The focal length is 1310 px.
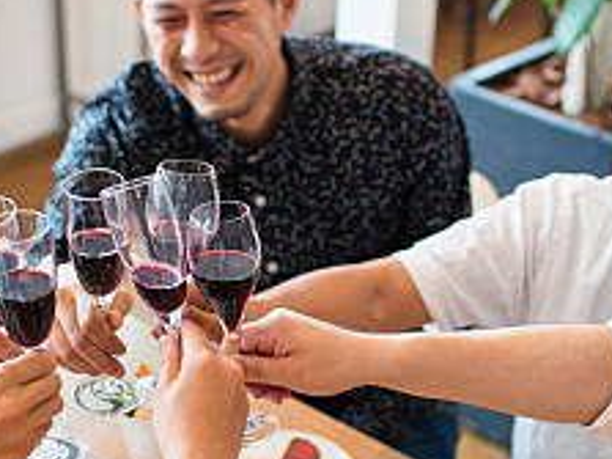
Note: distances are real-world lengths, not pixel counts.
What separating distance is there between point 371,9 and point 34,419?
2378 millimetres

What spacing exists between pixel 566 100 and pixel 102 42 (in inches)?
89.2

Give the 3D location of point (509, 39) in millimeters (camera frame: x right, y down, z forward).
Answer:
(894, -834, 5866)

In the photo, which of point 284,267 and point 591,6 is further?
point 591,6

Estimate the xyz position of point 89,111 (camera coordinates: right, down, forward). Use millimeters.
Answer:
(-374, -203, 2255)

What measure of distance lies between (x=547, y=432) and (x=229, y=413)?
832 mm

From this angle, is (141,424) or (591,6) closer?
(141,424)

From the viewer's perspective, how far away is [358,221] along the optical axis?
7.34ft

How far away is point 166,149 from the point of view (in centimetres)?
220

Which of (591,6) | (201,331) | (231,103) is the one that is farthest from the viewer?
(591,6)

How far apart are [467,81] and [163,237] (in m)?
2.11

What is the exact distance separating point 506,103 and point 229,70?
52.9 inches

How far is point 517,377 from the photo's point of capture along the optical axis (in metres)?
1.58

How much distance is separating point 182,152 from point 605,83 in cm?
148

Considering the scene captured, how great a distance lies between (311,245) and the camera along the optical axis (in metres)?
2.23

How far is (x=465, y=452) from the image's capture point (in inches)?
127

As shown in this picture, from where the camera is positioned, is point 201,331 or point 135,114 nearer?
point 201,331

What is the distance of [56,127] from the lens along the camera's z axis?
5012 mm

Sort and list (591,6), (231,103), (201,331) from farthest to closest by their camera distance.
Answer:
(591,6) → (231,103) → (201,331)

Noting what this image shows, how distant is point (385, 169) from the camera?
2.22 metres

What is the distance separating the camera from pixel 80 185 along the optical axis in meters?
1.58

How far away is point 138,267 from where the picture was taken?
1.43m

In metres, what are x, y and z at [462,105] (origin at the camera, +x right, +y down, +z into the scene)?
(0.40, -0.31, 3.36)
